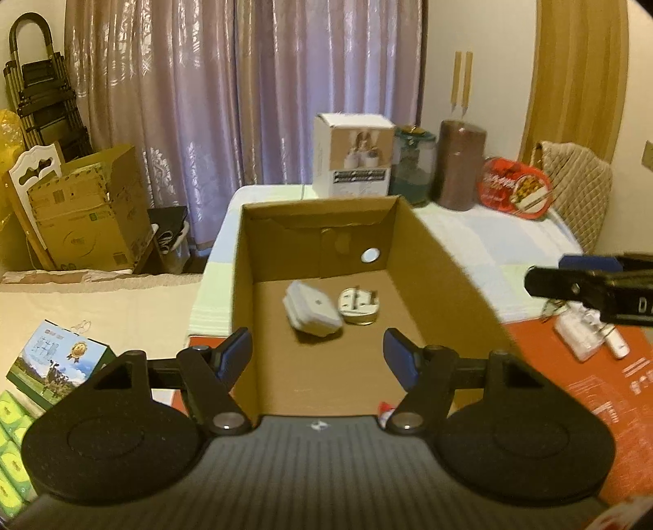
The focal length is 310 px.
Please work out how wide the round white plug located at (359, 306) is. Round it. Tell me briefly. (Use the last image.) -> 5 centimeters
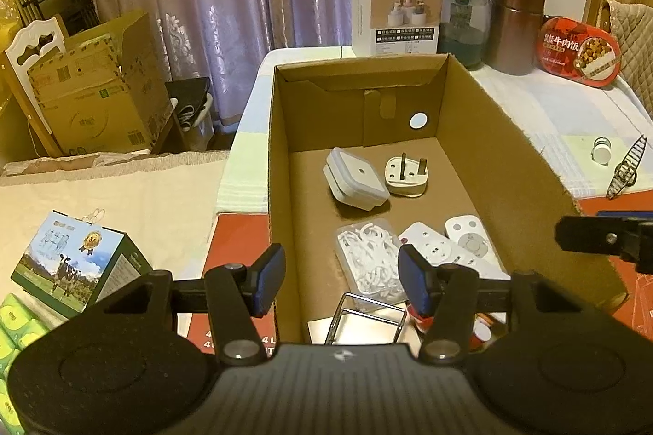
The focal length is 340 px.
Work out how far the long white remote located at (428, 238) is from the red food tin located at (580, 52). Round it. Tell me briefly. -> Around 58 centimeters.
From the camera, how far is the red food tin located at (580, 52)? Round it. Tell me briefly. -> I'd estimate 57 centimeters.
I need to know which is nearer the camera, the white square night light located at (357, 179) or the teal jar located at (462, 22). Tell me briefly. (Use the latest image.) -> I'd say the white square night light.
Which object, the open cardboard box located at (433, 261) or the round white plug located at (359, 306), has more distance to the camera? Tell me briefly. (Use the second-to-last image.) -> The round white plug is farther.
